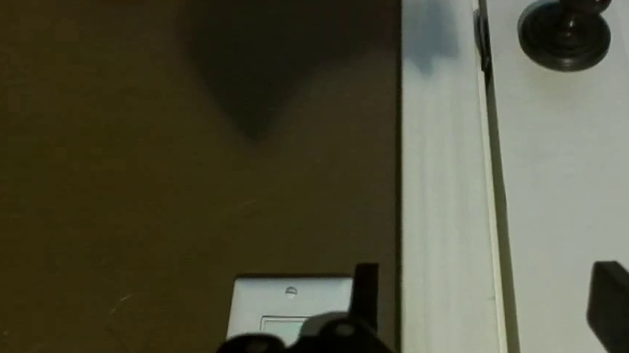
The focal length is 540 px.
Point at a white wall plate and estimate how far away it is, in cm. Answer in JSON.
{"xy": [276, 302], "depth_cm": 33.0}
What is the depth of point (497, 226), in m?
0.35
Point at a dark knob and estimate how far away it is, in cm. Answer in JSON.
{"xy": [564, 27], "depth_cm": 40.6}
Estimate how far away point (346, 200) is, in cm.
36.5
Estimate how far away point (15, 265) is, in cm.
35.3
